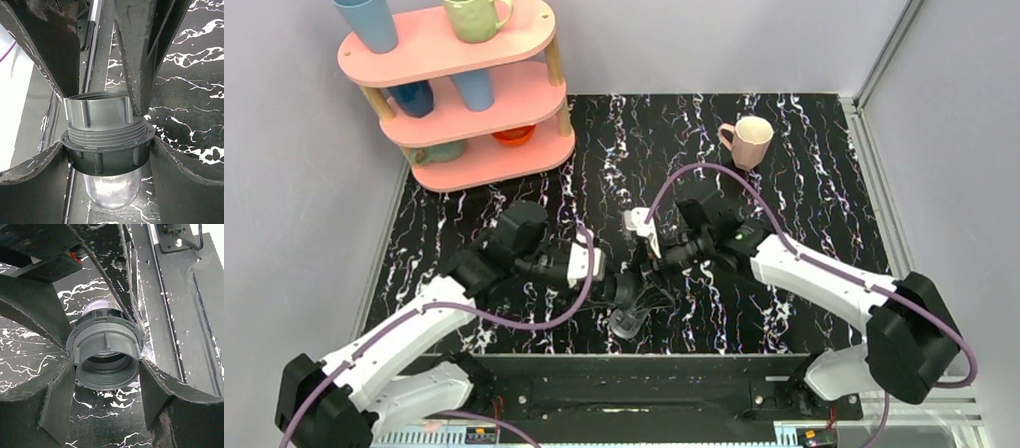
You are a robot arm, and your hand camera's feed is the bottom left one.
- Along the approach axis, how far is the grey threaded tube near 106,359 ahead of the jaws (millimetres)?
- 11 mm
